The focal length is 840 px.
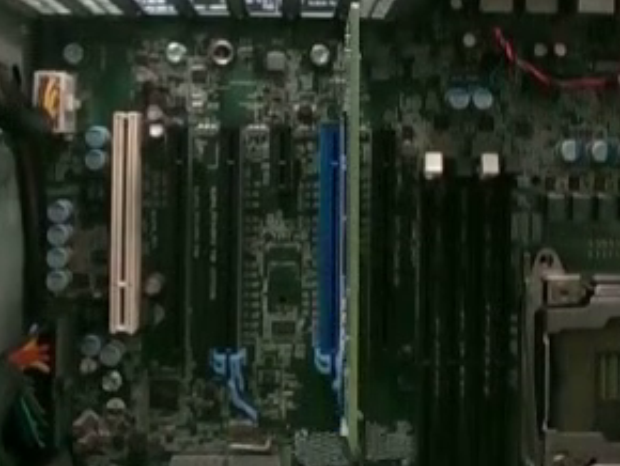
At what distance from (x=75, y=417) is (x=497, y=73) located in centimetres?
21.8

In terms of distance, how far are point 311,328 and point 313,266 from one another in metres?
0.025

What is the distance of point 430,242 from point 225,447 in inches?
4.60

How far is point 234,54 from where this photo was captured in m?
0.338

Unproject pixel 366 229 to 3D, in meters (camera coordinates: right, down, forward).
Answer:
(0.023, -0.002, 0.341)

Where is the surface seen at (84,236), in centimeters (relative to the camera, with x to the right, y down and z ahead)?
(-9.1, 0.1, 34.0)

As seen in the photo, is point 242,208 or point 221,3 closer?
point 221,3

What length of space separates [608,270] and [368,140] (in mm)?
111

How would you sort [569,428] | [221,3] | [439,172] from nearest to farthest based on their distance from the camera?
[221,3], [439,172], [569,428]

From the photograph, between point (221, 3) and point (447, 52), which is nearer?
point (221, 3)

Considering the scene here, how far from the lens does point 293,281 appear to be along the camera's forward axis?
13.57 inches

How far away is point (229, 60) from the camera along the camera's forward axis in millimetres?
338

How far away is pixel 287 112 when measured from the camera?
1.116ft

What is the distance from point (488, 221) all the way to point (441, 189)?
0.023 metres

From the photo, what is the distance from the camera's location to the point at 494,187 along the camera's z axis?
0.339 meters

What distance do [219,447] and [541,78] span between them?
19.8 centimetres

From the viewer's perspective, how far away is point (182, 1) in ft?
0.995

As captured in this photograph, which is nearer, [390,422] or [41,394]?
[41,394]

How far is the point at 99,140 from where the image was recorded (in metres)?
0.332

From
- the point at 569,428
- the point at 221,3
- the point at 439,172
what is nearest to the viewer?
the point at 221,3

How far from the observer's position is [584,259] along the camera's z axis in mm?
346

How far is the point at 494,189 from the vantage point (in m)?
0.339

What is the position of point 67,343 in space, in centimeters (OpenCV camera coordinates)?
(-9.4, 4.2, 33.2)
